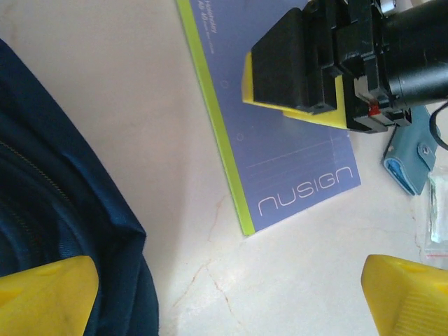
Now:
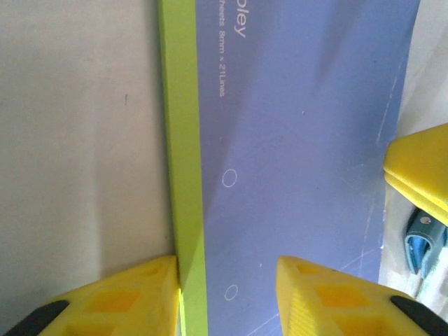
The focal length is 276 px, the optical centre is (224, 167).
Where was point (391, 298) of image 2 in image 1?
on the gripper
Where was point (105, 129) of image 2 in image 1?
[184, 113]
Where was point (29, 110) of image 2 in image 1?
[164, 110]
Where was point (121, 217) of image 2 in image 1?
[195, 142]
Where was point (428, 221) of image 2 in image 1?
[392, 148]
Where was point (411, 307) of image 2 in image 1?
on the gripper
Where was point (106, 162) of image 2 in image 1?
[186, 123]
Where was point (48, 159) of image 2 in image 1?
[171, 123]
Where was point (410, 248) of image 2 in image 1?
[394, 173]
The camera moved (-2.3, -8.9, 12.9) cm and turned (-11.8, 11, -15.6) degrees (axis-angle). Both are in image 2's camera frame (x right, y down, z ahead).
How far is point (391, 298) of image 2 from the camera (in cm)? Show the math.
In image 1: it moves with the camera, so can't triangulate
Depth ≈ 6.3 cm
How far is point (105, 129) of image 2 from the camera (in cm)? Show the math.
In image 1: (184, 113)
Lens distortion: small
With the camera's turn undone = (184, 113) rotated by (11.8, -11, 15.6) degrees = (150, 29)
Shift in y = 29 - 129 = -100 px
Pixels from centre = 29 - 167 = -138 px
Depth = (focal length × move down - pixels from centre × move ahead) / shift = (276 × (-8.9) - (-138) × 12.9) / (-100) = (-2456.4 - (-1780.2)) / (-100) = -676.2 / (-100) = 6.8 cm
